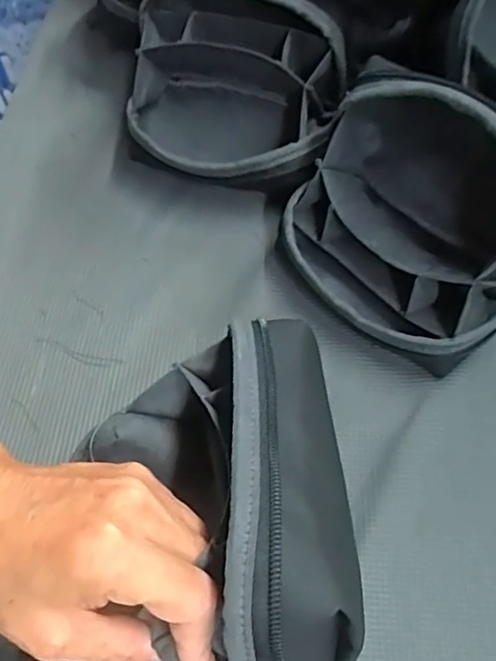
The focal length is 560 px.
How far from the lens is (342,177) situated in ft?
1.305

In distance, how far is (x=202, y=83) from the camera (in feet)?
1.626

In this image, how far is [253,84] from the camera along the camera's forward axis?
1.549ft

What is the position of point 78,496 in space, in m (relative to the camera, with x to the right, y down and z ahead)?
(-0.060, 0.059, 0.194)

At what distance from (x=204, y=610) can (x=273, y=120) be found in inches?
15.82

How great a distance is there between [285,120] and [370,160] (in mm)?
92

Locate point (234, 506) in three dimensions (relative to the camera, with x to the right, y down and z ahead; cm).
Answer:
(-0.5, 6.1, 18.6)

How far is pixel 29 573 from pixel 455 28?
39.2cm

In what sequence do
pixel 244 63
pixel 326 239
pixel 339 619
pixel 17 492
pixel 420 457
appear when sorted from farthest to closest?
1. pixel 244 63
2. pixel 326 239
3. pixel 420 457
4. pixel 17 492
5. pixel 339 619

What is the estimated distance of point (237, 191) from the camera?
18.56 inches

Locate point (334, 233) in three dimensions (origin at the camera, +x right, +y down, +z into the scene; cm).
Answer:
(6.1, -6.6, 39.5)

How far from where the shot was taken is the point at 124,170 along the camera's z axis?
0.515 m

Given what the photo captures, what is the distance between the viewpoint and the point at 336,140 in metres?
0.379

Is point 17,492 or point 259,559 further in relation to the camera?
point 17,492

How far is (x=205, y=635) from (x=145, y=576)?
0.034 metres

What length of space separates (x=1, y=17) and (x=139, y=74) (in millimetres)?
1302

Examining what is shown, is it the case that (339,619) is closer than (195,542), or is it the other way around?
(339,619)

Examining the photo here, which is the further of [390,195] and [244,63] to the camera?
[244,63]

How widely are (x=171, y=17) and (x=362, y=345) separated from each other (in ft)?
1.016

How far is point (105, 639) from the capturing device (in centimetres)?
19.4

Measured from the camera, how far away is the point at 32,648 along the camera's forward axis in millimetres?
182

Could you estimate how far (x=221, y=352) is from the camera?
29.1 centimetres

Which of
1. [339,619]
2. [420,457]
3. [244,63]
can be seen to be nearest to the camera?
[339,619]
